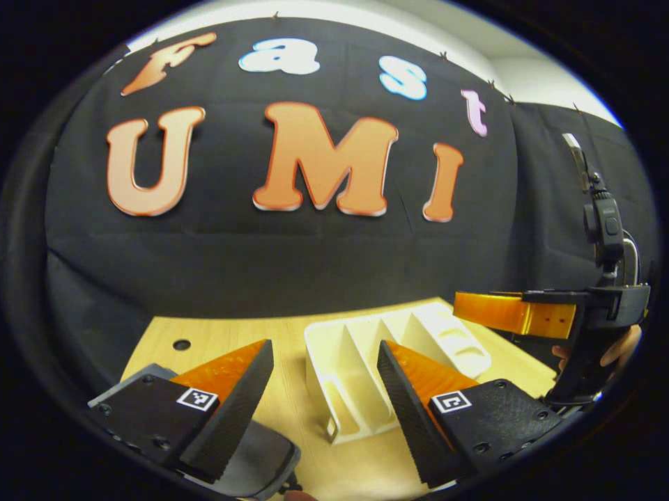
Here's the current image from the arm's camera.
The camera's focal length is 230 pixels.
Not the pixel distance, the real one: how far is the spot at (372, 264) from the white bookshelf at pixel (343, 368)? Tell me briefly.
About 15.0 in, straight-line.
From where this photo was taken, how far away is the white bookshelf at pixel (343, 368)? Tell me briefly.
About 16.5 in.
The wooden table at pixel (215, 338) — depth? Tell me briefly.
Somewhere near 20.6 in.
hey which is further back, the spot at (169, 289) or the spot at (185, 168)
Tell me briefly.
Looks like the spot at (169, 289).
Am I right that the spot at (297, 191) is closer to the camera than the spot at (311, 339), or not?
No
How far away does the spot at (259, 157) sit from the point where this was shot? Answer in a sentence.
That's 18.1 in.
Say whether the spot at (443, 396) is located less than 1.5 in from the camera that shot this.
No
